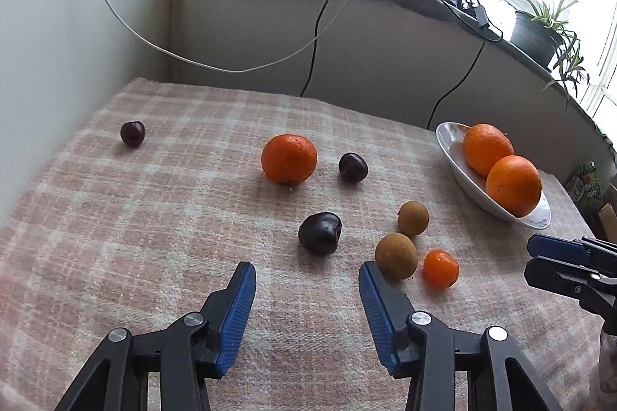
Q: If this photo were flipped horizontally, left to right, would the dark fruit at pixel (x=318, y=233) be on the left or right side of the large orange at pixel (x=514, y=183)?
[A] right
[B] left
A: [A]
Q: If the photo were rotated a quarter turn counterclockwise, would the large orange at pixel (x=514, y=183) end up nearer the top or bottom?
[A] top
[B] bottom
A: [A]
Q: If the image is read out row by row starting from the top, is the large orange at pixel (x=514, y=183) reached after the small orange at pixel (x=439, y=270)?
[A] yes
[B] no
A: [B]
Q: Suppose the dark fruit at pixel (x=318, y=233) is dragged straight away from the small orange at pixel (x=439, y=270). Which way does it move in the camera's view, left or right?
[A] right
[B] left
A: [B]
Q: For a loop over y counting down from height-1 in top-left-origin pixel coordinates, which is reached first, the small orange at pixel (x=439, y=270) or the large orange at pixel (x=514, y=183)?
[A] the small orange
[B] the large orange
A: [A]
